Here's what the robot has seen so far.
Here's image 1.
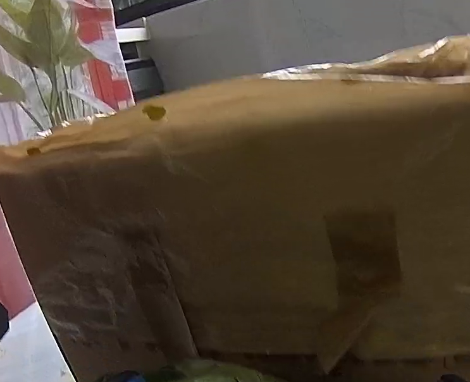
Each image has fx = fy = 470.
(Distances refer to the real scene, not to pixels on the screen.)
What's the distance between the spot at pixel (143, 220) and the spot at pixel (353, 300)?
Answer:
10.5 centimetres
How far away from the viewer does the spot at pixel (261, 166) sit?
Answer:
18.8 centimetres
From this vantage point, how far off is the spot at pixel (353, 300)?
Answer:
19.5 centimetres
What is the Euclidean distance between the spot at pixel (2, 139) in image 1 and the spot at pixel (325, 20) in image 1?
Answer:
108.2 centimetres
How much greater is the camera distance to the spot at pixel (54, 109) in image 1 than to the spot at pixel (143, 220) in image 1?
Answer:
53.0 centimetres
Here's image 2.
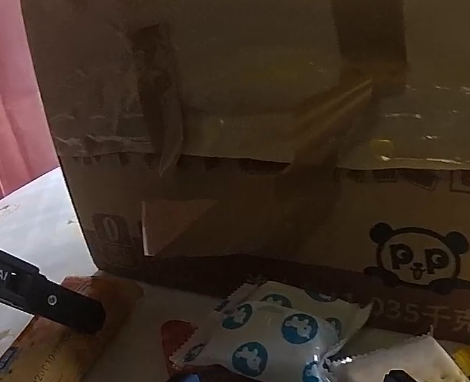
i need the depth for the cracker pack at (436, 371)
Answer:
17.5 centimetres
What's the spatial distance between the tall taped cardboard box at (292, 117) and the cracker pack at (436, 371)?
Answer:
12.6 centimetres
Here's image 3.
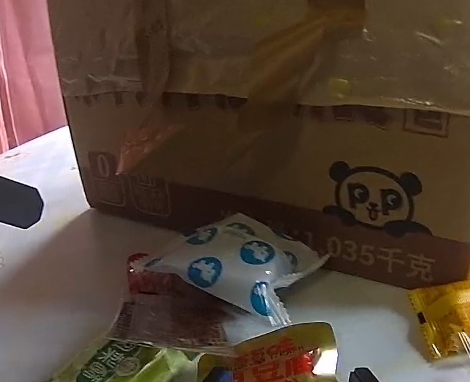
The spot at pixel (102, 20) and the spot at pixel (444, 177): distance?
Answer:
21.8 centimetres
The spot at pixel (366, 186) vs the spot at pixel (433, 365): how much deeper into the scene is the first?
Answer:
4.2 centimetres
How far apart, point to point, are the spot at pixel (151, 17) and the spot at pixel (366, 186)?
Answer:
14.9 centimetres
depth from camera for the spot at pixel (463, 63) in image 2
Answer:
15.8 centimetres
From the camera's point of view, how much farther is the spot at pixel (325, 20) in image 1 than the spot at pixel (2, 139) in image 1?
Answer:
75.9 centimetres
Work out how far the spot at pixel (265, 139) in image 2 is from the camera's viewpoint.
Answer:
21.4 centimetres
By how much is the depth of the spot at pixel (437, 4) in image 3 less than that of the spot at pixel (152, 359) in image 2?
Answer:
8.1 centimetres
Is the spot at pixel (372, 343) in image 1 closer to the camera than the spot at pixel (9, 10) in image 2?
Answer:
Yep
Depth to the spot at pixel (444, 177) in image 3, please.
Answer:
19.4 centimetres
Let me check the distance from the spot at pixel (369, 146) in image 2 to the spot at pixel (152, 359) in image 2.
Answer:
16.1 centimetres
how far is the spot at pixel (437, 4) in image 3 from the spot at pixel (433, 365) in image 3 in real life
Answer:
15.0 centimetres
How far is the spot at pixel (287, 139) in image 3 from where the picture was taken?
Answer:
23.5 centimetres
